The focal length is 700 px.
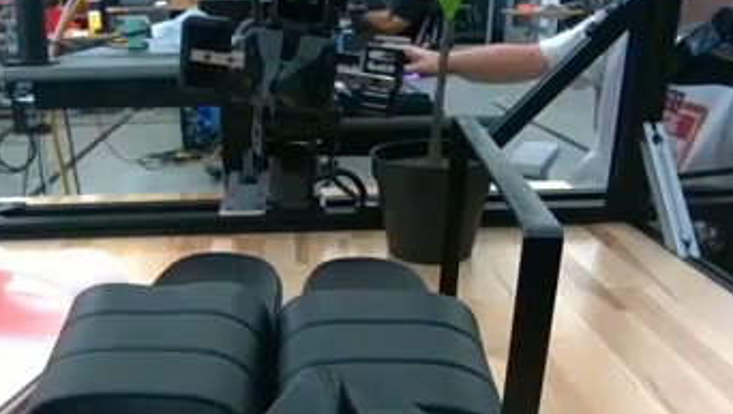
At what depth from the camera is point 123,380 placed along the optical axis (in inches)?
9.23

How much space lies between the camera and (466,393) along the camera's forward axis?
248 mm

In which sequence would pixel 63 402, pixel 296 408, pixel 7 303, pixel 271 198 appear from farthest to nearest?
pixel 271 198, pixel 7 303, pixel 63 402, pixel 296 408

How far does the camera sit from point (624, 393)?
0.39 meters

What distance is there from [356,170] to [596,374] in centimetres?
40.1

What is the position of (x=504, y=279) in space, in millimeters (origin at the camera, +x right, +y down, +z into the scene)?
(97, 54, 514)

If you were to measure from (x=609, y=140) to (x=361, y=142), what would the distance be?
0.26 m

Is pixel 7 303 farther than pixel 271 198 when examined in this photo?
No

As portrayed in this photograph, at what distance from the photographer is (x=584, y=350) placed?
431 mm

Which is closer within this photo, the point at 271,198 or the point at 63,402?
the point at 63,402

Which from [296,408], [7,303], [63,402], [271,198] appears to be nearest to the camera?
[296,408]

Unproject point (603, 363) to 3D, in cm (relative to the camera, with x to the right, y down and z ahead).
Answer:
(13.5, 9.1, 41.5)

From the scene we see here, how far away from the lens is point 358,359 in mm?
262

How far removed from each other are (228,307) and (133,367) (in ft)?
0.19

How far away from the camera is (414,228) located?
0.60m

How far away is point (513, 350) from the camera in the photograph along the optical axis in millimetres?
204

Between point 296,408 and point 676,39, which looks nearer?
point 296,408

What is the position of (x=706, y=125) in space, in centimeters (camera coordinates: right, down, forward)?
(36.7, -8.6, 82.5)

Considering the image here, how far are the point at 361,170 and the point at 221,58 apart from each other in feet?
0.62

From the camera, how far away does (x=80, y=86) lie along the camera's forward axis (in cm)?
102.7

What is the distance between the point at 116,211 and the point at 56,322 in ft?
1.19

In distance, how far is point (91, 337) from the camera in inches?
10.46

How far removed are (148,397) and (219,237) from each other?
445 millimetres
